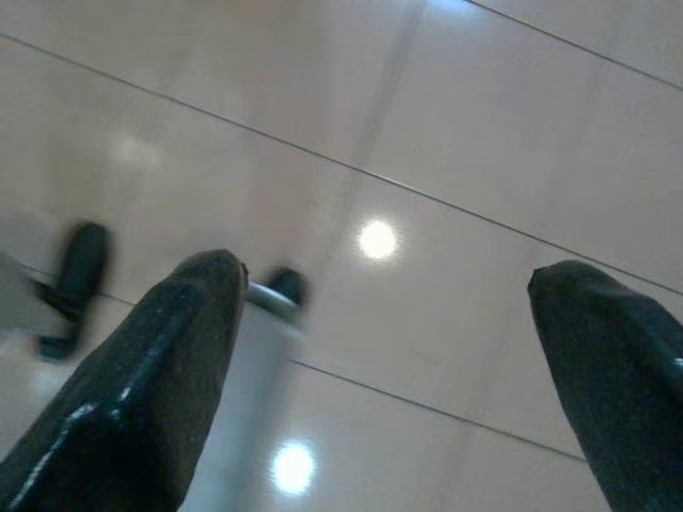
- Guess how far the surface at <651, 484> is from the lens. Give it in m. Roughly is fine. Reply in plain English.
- Seen from the camera, the surface at <651, 484> lies at a depth of 0.06 meters.
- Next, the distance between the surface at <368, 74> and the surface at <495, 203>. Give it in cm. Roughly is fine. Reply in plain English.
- The distance of the surface at <368, 74> from the surface at <495, 203> is about 27 centimeters.
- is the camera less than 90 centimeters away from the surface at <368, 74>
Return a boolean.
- true
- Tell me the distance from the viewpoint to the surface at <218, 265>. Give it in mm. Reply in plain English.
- Measured from the camera, the surface at <218, 265> is 86 millimeters away.
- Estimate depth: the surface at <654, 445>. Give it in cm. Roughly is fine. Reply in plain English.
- The distance between the lens and the surface at <654, 445> is 6 centimeters.
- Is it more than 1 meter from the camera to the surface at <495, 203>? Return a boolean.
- false
